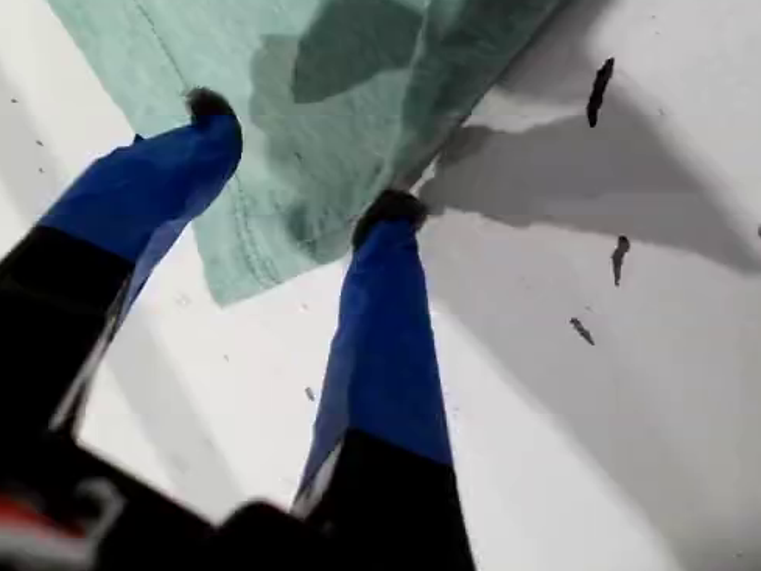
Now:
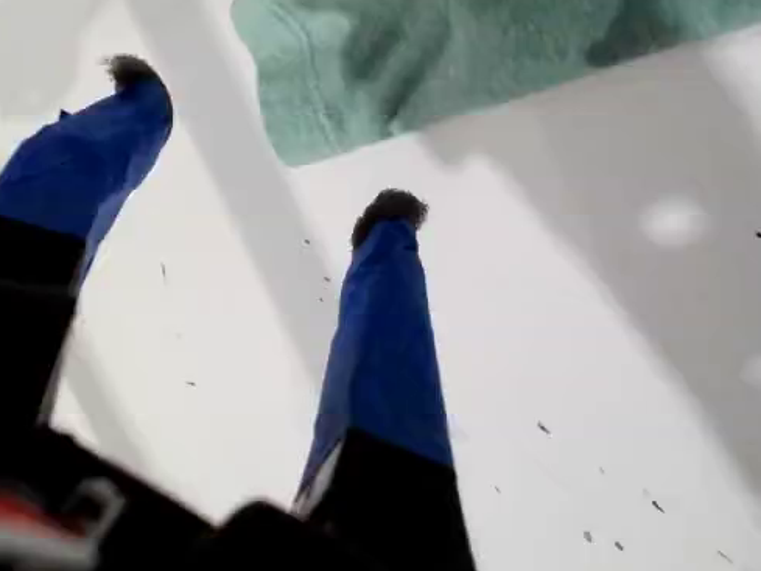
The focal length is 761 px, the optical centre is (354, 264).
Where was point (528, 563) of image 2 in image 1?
[272, 431]
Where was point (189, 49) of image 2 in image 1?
out of view
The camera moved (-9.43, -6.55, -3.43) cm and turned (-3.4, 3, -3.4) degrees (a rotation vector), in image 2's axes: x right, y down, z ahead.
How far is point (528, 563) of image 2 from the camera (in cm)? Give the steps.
Same point in image 1: (272, 431)
Lens distortion: small
Corrected for the turn = (272, 431) rotated by (3.4, -3, 3.4) degrees = (224, 379)
Shift in x = 224 - 528 = -304 px
Pixels from centre = 224 - 354 = -130 px
Depth = (focal length * move right - pixels from centre * move ahead) / shift = (761 * (-9.43) - (-130) * (-3.43)) / (-304) = (-7176.23 - 445.9) / (-304) = -7622.13 / (-304) = 25.1 cm
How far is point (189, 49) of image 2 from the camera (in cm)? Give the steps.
Same point in image 1: out of view, so can't triangulate
Estimated depth ~ 22.5 cm
